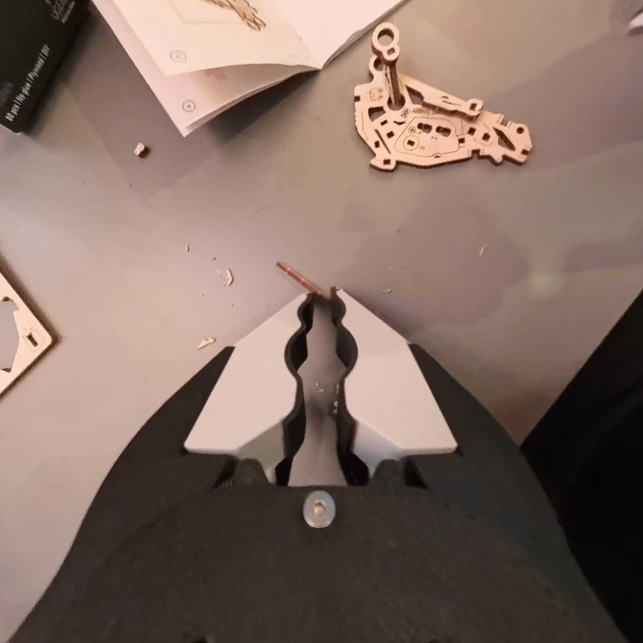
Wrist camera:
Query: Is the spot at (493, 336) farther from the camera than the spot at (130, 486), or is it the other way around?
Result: The spot at (493, 336).
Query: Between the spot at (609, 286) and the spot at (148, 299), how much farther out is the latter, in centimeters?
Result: 3 centimetres.
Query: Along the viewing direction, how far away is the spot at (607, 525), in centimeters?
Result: 13 centimetres.
